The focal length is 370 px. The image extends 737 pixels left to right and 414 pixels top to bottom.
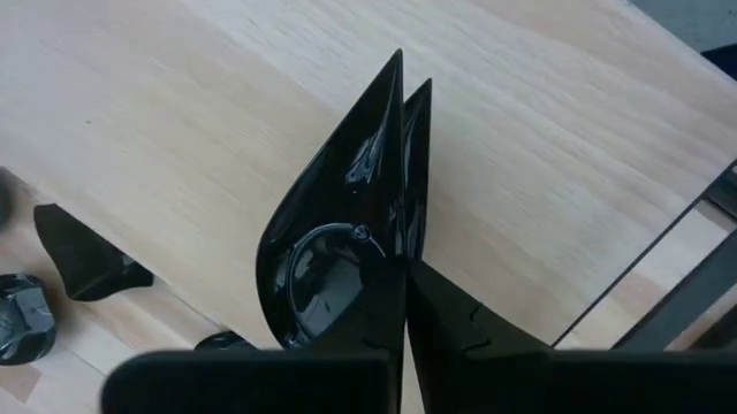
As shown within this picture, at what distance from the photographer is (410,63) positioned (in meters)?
0.14

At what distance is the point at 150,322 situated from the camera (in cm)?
35.2

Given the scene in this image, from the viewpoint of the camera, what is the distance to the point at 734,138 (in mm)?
130

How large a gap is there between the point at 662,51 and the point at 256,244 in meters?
0.17

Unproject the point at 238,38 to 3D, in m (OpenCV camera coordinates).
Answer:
(-0.050, -0.066, 0.144)

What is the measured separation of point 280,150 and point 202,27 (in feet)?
0.18

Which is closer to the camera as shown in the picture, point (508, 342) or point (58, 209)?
point (508, 342)

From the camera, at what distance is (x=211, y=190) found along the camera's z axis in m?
0.16

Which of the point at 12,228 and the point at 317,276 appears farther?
the point at 12,228

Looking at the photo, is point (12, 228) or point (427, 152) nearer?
point (427, 152)

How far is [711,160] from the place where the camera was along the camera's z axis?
0.433 ft

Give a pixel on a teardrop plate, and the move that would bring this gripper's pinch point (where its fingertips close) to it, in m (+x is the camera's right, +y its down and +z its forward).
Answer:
(335,243), offset (-0.020, -0.008, 0.003)

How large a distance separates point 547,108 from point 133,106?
165mm

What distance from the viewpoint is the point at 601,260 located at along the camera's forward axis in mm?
144

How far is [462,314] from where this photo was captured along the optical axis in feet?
0.23

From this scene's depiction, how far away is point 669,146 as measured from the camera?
133mm

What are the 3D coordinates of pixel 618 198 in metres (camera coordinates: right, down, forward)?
(0.094, -0.004, 0.139)

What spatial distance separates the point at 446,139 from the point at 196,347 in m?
0.32
